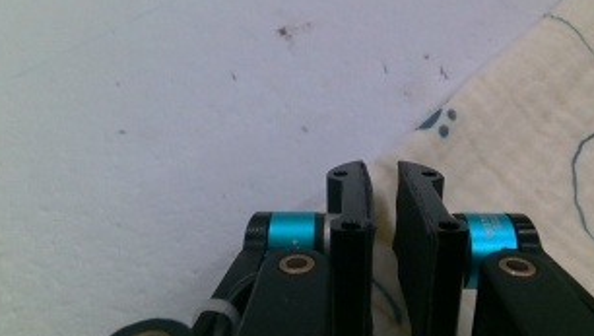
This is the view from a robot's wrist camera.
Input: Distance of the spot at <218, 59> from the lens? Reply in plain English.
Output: Maybe 15.0cm.
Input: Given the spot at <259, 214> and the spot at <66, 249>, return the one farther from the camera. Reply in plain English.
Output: The spot at <66, 249> sits farther back.
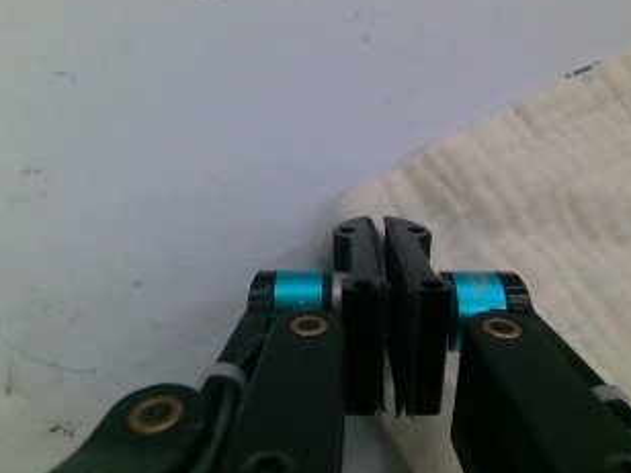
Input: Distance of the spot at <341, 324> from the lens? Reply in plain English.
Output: Maybe 7.0cm.
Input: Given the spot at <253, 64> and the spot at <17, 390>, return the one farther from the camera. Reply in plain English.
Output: The spot at <253, 64> sits farther back.
